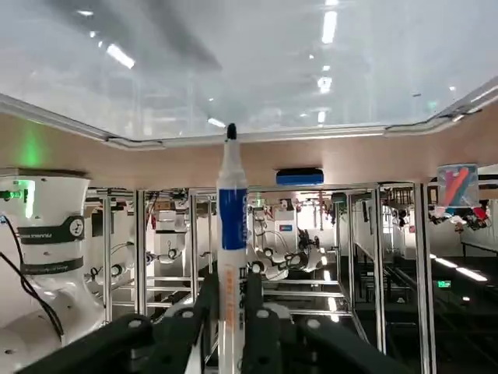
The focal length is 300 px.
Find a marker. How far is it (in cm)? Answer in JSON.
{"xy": [232, 185], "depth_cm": 13.4}
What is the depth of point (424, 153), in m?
0.485
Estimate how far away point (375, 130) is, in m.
0.268
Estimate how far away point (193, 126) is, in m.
0.248
